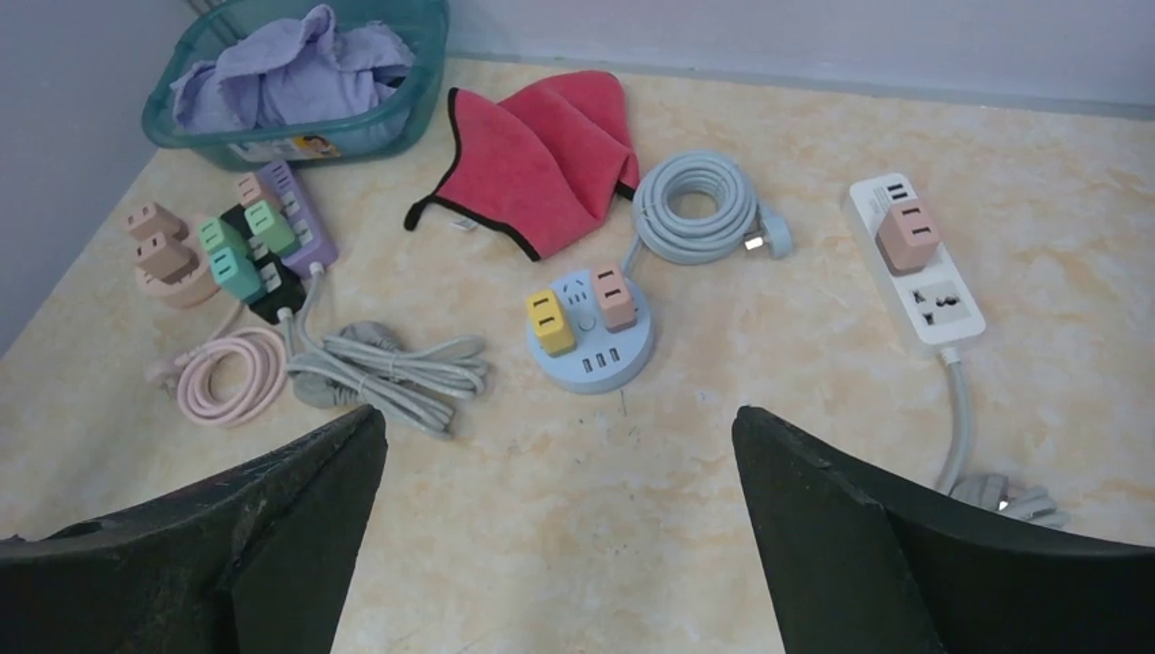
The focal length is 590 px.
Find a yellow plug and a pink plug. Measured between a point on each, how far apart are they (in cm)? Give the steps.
Yellow plug: at (548, 316), depth ≈ 46.6 cm
Pink plug: at (614, 296), depth ≈ 46.1 cm
Difference in the image plane ≈ 5.5 cm
Depth difference = 46.6 - 46.1 = 0.5 cm
Distance = √(difference in the image plane² + depth difference²) = √(5.5² + 0.5²) = 5.5 cm
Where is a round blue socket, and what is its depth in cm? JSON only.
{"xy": [589, 327], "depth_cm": 50.3}
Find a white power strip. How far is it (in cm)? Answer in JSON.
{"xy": [940, 303], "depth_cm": 44.8}
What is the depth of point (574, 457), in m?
0.49
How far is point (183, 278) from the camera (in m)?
0.64
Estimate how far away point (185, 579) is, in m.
0.07
